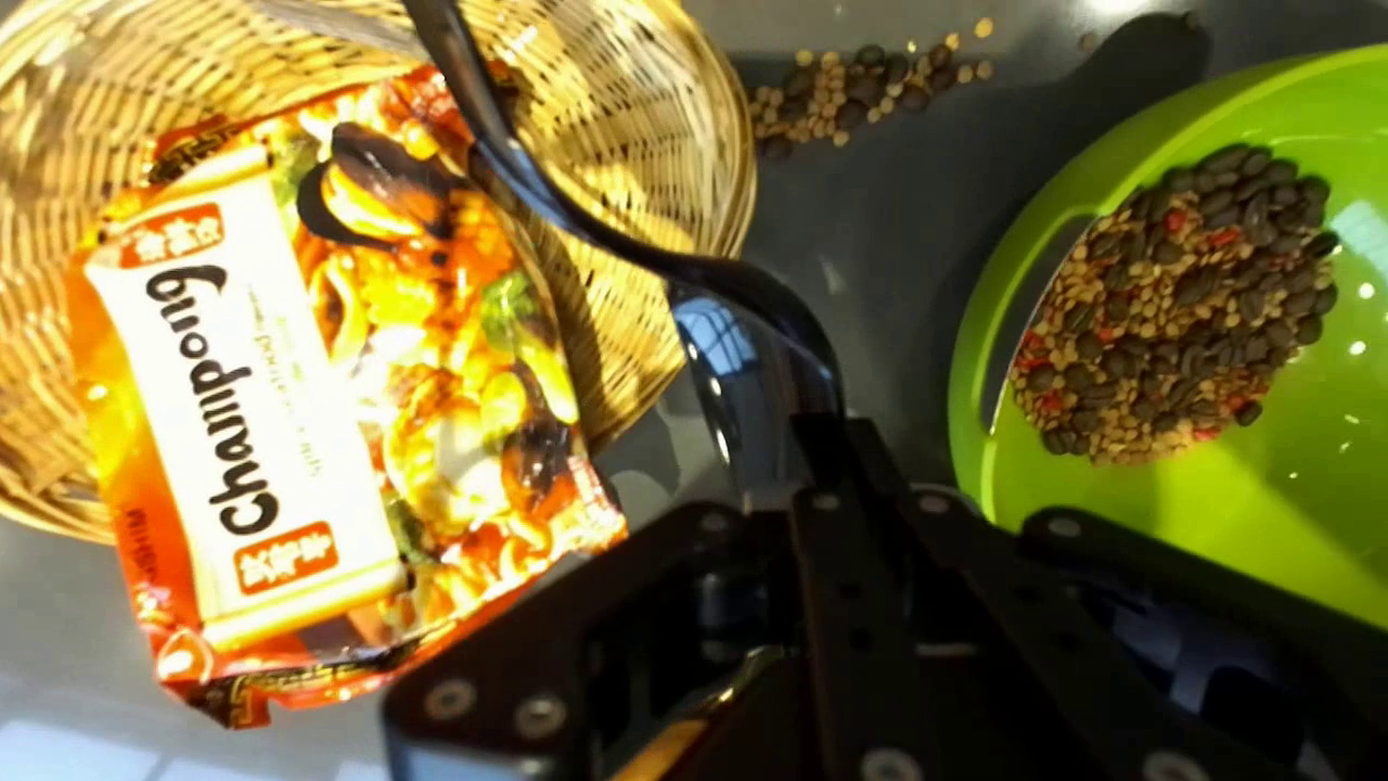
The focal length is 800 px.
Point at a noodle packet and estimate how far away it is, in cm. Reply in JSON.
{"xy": [325, 392], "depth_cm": 21.9}
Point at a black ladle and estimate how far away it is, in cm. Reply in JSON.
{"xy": [740, 283], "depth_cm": 15.8}
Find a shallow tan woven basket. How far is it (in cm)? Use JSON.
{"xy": [123, 68], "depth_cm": 21.4}
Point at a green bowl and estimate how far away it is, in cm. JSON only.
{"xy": [1264, 500], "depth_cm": 30.8}
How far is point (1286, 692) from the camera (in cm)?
9.6
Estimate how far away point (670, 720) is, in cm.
11.2
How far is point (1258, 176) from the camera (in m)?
0.262
